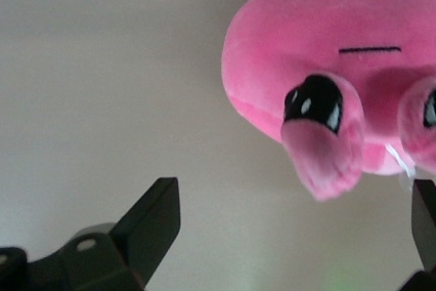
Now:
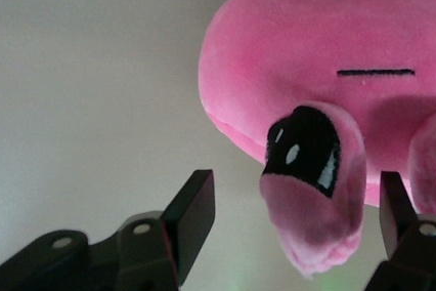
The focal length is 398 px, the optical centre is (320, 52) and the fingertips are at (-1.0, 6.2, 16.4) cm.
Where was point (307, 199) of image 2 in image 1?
[318, 134]
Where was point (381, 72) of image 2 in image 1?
[373, 49]
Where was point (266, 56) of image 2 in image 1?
[281, 42]
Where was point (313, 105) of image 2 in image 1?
[321, 73]
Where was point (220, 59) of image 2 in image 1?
[242, 49]
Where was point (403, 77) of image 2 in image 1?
[392, 53]
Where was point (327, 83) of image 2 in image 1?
[331, 59]
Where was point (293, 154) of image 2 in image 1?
[306, 105]
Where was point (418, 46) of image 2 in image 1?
[403, 29]
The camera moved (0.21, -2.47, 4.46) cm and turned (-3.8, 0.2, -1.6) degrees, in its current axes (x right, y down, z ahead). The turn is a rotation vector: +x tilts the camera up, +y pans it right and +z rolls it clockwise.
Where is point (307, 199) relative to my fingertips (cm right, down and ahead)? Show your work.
In image 1: (318, 134)
Lens distortion: small
Corrected for the turn = (318, 134) rotated by (3.8, -0.2, 1.6) degrees = (315, 107)
Shift in y = 107 - 199 = -92 px
Pixels from centre = 107 - 52 = 55 px
Depth = (focal length × move down - pixels from centre × move ahead) / shift = (398 × (-2.47) - 55 × 4.46) / (-92) = (-983.06 - 245.3) / (-92) = -1228.36 / (-92) = 13.4 cm
Right of the camera = (x - centre x) × depth / focal length = (307 - 320) × 13.4 / 398 = -0.4 cm
Down from the camera = (y - centre y) × depth / focal length = (199 - 52) × 13.4 / 398 = 4.9 cm
From the fingertips = (right, down, depth) - fingertips = (-0.4, 4.9, 13.4) - (-1.0, 6.2, 16.4) = (0.6, -1.3, -3.0) cm
Between the fingers? maybe
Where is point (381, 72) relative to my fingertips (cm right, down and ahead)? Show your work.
In image 1: (373, 49)
Lens distortion: small
Corrected for the turn = (373, 49) rotated by (3.8, -0.2, 1.6) degrees = (372, 24)
Shift in y = 24 - 72 = -48 px
Pixels from centre = 24 - 52 = -28 px
Depth = (focal length × move down - pixels from centre × move ahead) / shift = (398 × (-2.47) - (-28) × 4.46) / (-48) = (-983.06 - (-124.88)) / (-48) = -858.18 / (-48) = 17.9 cm
Right of the camera = (x - centre x) × depth / focal length = (381 - 320) × 17.9 / 398 = 2.7 cm
Down from the camera = (y - centre y) × depth / focal length = (72 - 52) × 17.9 / 398 = 0.9 cm
From the fingertips = (right, down, depth) - fingertips = (2.7, 0.9, 17.9) - (-1.0, 6.2, 16.4) = (3.7, -5.3, 1.5) cm
Between the fingers? no
